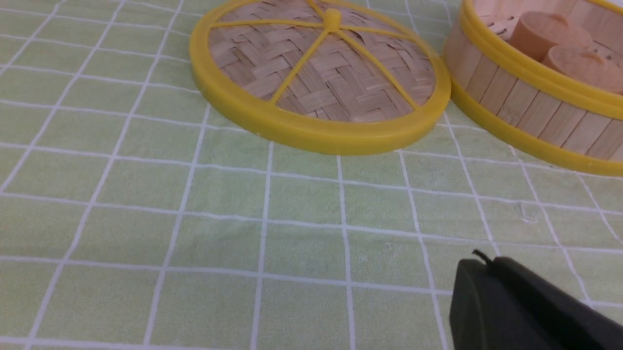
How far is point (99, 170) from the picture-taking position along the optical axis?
0.811 ft

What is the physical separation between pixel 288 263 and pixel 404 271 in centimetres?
6.3

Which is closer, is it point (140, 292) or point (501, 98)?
point (140, 292)

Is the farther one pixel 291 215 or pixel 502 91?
pixel 502 91

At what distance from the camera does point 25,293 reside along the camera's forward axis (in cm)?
19.2

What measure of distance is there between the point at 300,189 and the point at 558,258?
16.0cm

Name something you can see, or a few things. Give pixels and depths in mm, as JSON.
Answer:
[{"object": "lid", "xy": [319, 78], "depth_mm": 314}, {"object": "basket wall", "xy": [531, 111], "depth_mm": 316}]

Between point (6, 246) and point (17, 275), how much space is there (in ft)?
0.06

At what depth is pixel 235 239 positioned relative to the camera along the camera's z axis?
231 millimetres

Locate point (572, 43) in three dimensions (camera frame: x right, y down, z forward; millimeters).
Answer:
(197, -105, 336)

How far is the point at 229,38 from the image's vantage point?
0.33 meters

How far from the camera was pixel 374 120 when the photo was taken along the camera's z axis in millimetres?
299

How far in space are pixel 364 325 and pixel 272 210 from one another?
0.266ft

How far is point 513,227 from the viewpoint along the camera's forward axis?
0.28 metres

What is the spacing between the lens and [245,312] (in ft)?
0.67

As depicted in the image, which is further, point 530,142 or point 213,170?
point 530,142

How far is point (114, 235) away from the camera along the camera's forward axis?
220mm

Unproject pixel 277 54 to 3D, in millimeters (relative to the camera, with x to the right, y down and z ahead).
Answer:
(-26, -93, 325)
